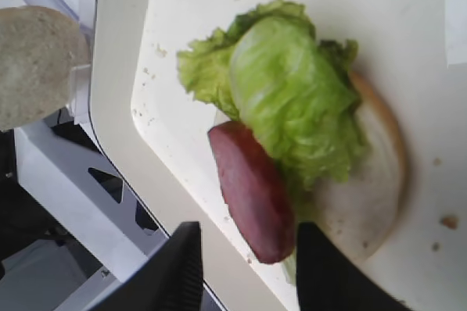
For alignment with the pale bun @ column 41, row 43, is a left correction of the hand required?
Yes.

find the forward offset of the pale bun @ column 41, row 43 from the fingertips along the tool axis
Estimated 14.0 centimetres.

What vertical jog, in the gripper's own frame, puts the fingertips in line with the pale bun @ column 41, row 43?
It's 4.7 centimetres up.

